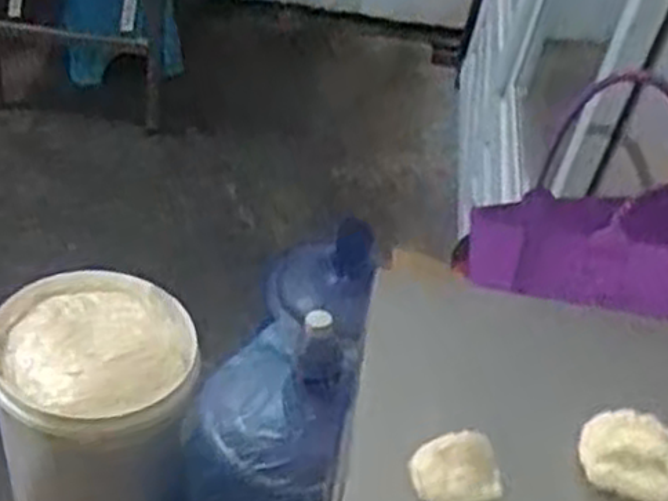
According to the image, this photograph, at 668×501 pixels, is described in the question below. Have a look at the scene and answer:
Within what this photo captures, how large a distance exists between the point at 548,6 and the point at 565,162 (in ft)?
2.60

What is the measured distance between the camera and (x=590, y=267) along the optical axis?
1000mm

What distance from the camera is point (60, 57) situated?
8.010ft

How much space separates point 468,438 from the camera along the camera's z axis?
729 mm

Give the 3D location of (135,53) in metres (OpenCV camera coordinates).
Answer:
(-0.497, -0.488, 2.467)

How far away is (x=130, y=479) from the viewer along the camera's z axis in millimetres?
1420

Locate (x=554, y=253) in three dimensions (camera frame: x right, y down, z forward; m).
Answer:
(0.196, 0.007, 1.010)

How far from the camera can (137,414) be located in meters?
1.32

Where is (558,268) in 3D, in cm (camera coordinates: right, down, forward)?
(19.6, 2.1, 99.1)

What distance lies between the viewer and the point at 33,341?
1.39m

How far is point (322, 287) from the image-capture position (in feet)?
5.01

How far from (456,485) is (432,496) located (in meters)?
0.02

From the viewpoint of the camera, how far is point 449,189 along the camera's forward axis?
2765 millimetres

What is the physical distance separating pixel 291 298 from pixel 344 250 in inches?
4.47

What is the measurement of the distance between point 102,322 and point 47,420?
0.668 ft

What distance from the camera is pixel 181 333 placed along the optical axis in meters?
1.44
